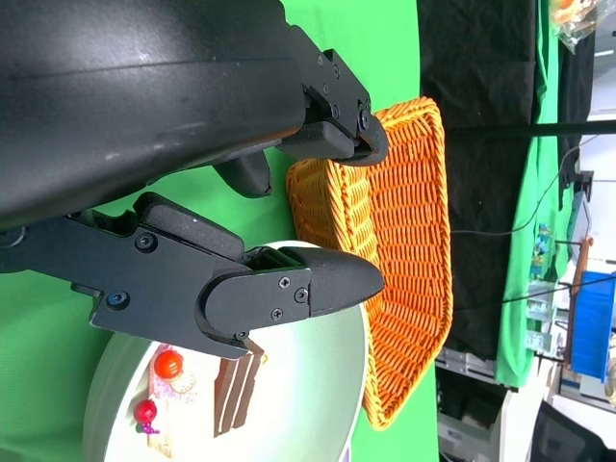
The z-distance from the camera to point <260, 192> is 0.154 metres.
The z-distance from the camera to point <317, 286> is 0.110 metres.
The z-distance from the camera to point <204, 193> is 0.285 metres.
